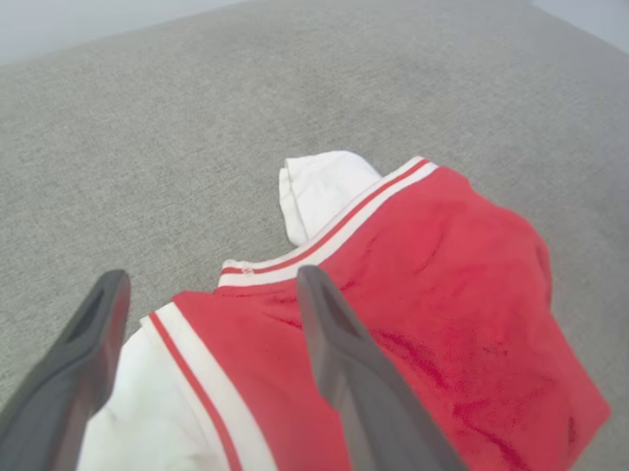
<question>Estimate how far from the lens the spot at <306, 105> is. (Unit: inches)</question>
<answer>The depth is 12.4 inches.</answer>
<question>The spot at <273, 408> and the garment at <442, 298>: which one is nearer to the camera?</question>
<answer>That would be the spot at <273, 408>.</answer>
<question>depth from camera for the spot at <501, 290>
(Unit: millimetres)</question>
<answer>The spot at <501, 290> sits about 201 millimetres away.</answer>
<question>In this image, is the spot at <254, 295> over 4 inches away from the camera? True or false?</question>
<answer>True.</answer>
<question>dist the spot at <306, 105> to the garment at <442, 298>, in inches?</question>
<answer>Around 7.0 inches.</answer>
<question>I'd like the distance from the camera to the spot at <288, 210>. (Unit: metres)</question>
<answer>The depth is 0.246 metres.</answer>
